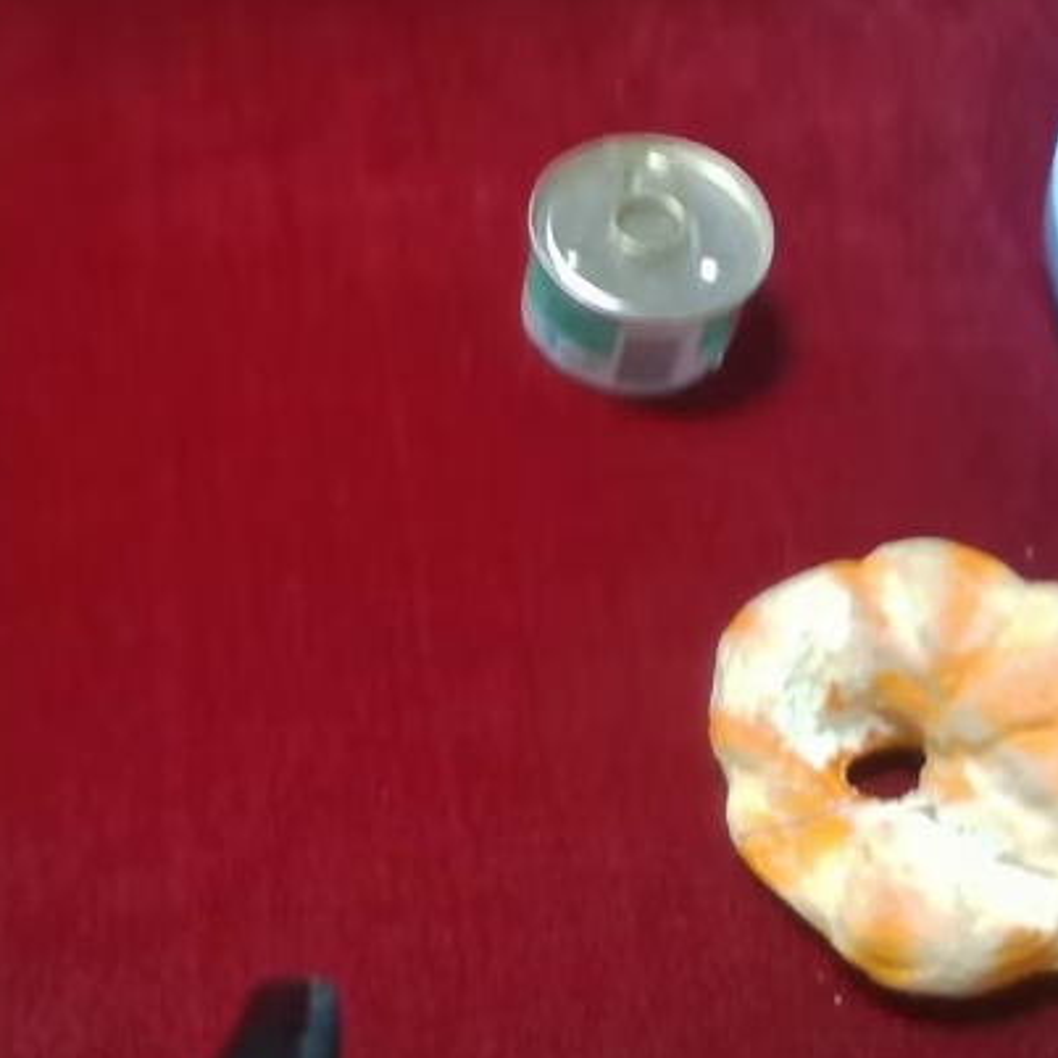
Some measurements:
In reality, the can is 2.4 in wide.
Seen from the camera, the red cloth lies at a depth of 15.7 in.
